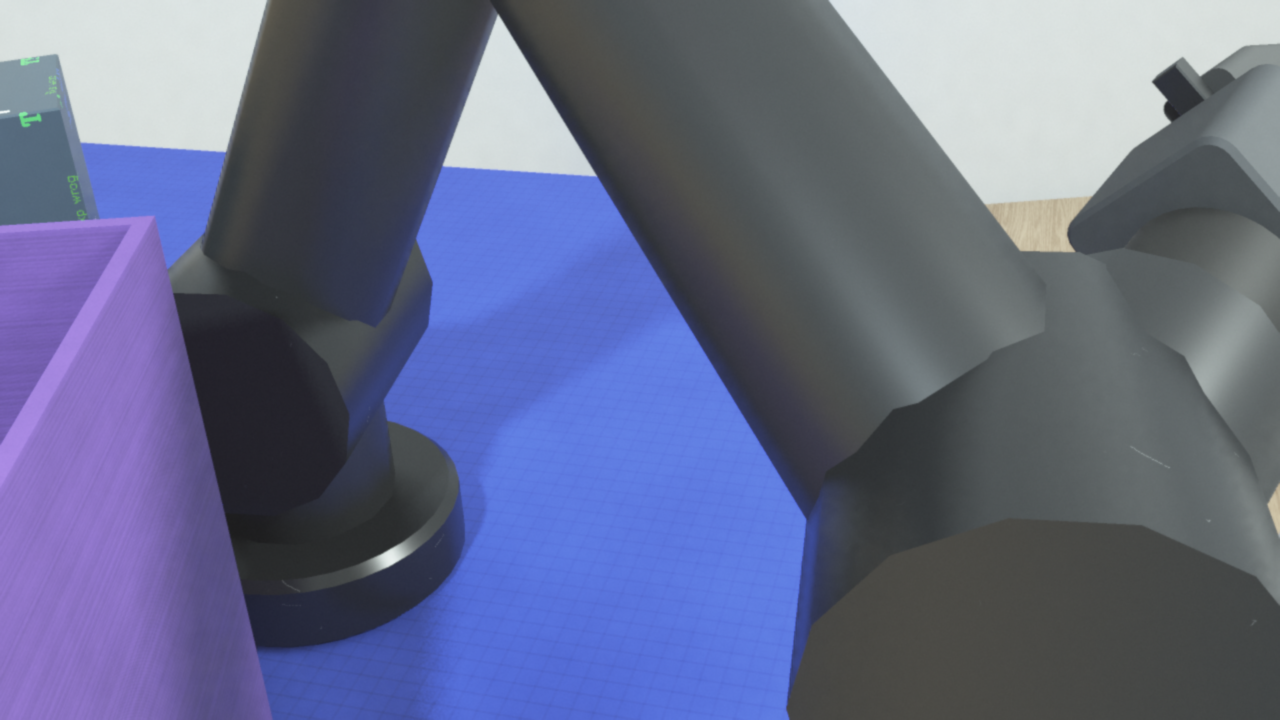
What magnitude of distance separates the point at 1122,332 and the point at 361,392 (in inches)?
12.42

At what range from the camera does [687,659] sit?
0.573 meters

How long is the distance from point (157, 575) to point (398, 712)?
16.9 centimetres

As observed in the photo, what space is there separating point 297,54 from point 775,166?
0.729ft

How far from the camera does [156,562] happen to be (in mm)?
409

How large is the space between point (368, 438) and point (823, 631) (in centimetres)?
35.5

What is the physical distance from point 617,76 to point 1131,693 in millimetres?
188

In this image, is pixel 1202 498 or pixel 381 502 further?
pixel 381 502

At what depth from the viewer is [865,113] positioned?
33.6cm

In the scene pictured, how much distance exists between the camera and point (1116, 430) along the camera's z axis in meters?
0.273

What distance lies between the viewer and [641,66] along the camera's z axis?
0.352 metres

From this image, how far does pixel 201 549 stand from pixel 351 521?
0.145m

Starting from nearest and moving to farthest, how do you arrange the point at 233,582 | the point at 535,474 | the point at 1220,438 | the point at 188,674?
the point at 1220,438 < the point at 188,674 < the point at 233,582 < the point at 535,474

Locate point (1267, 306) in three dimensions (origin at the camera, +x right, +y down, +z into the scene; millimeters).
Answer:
(156, -13, 355)

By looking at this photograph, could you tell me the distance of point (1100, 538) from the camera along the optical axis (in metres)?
0.250

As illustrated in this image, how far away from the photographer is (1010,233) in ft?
9.754

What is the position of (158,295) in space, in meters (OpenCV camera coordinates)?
(-0.145, -0.019, 0.429)

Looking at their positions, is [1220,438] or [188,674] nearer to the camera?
[1220,438]

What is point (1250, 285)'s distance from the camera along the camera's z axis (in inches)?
13.97

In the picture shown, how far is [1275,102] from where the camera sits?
0.383 metres

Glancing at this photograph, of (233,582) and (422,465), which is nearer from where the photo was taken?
(233,582)

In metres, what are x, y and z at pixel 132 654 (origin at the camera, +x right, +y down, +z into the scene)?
(-0.137, 0.079, 0.384)

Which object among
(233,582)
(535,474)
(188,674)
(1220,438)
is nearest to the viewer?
(1220,438)
